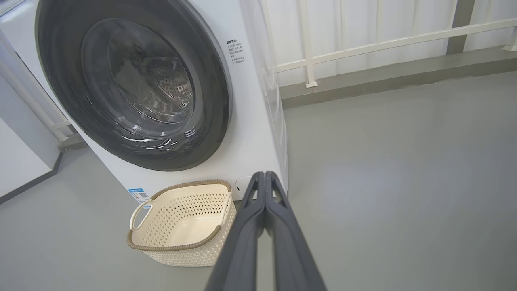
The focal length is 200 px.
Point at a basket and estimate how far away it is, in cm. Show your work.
Location: (180, 233)
Edges: (181, 184), (181, 266)
Span in the image = 266 − 184 = 82 px
Actual span ≈ 23.3 cm
Distance = focal length × actual span / span in the image = 200 × 23.3 / 82 = 56.8 cm
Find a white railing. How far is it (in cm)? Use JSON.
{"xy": [474, 28], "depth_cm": 94.4}
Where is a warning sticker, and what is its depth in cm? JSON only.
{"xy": [234, 45], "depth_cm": 38.6}
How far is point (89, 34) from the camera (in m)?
0.406
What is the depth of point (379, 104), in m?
0.974
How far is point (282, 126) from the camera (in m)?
0.726
